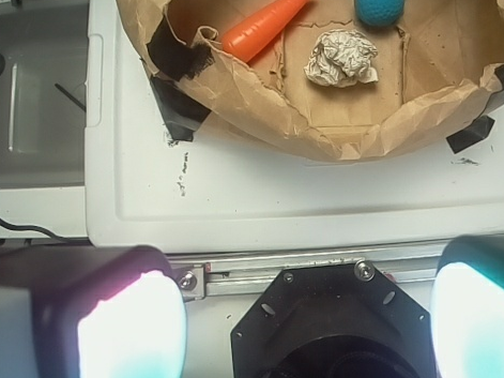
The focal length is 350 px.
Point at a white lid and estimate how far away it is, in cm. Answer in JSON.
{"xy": [321, 194], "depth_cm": 28.0}
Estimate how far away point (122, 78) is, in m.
0.29
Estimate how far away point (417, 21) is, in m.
0.29
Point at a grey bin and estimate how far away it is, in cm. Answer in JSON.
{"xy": [20, 96], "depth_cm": 37.2}
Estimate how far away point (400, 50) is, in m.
0.29
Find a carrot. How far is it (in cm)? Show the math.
Position in the image: (269, 25)
Edge pixels: (262, 9), (281, 31)
Apparent span = sqrt((281 - 262)^2 + (31 - 9)^2) = 29 px
Actual span: about 2.3 cm
Depth = focal length * actual span / apparent span = 350 * 2.3 / 29 = 27.8 cm
